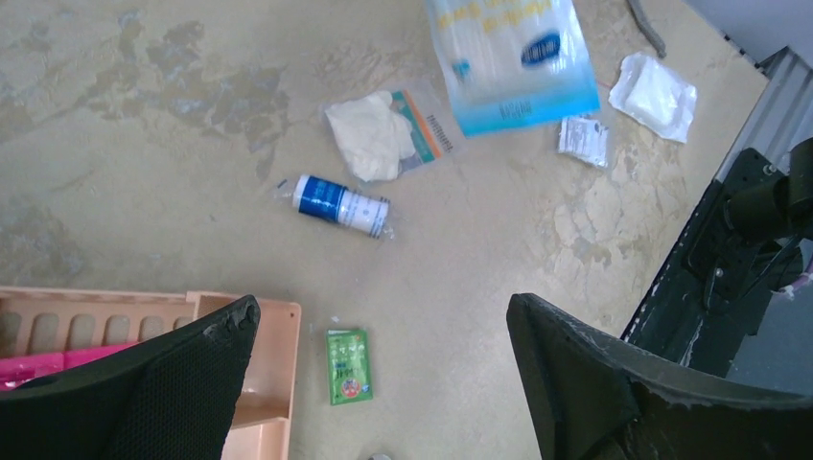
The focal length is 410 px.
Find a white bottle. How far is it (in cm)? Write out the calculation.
Location: (341, 204)
Edge pixels: (294, 189), (386, 221)
Apparent size = sqrt((386 - 294)^2 + (221 - 189)^2) = 97 px
True size ≈ 8.2 cm
Distance = focal length * true size / apparent size = 410 * 8.2 / 97 = 34.7 cm
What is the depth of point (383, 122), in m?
0.401
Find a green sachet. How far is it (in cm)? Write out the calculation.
Location: (348, 365)
Edge pixels: (346, 329), (351, 402)
Apparent size = sqrt((351 - 346)^2 + (402 - 329)^2) = 73 px
True size ≈ 5.7 cm
Distance = focal length * true size / apparent size = 410 * 5.7 / 73 = 32.0 cm
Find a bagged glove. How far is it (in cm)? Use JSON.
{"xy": [379, 138], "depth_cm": 39.3}
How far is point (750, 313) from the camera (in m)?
0.451
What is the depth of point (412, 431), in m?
0.352
